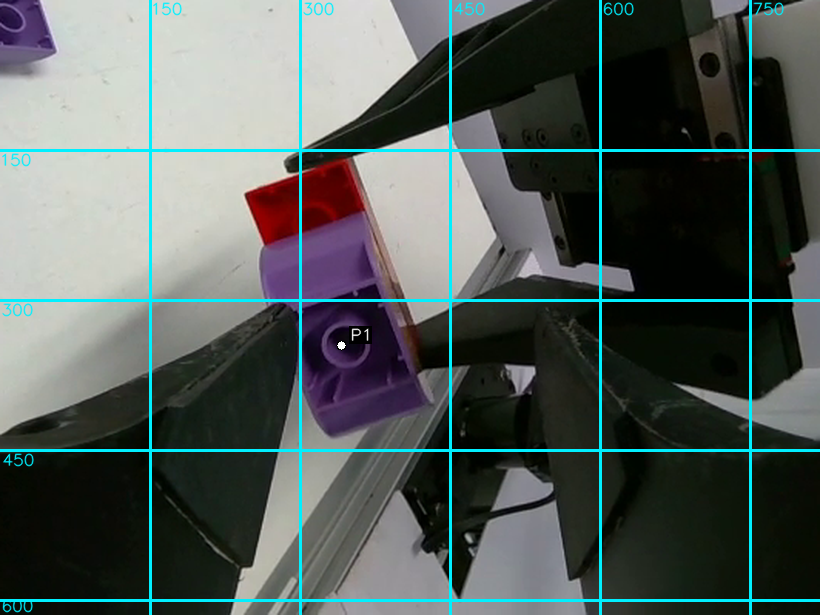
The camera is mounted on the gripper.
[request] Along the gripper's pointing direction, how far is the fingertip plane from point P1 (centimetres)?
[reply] 0.6 cm
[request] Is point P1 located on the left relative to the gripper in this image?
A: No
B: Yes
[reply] B
